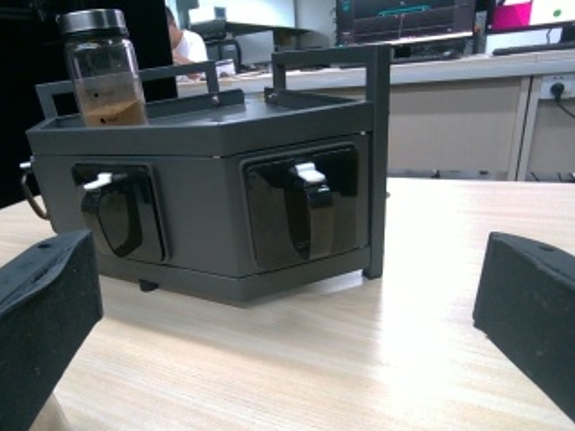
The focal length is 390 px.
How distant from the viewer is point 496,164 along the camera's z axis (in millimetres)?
1624

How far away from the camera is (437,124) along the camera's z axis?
1.64 metres

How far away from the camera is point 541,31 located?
228.7 cm

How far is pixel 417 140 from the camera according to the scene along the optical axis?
169.0 centimetres

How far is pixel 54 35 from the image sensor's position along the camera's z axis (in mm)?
1415

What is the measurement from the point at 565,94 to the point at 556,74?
7.6 centimetres

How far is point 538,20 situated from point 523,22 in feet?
0.21

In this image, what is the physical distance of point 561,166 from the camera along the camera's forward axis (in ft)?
5.17

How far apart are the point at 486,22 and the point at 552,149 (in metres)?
1.19

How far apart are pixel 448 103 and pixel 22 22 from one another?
162.7cm

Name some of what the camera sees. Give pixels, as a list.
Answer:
- dark grey hexagonal rack (230, 153)

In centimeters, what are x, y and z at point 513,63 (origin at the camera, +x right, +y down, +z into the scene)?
(79.4, -54.0, 146.0)

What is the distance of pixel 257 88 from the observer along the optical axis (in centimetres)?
176.9

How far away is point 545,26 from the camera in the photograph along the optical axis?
2255mm

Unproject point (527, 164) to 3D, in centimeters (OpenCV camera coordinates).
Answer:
(90.4, -19.5, 156.9)
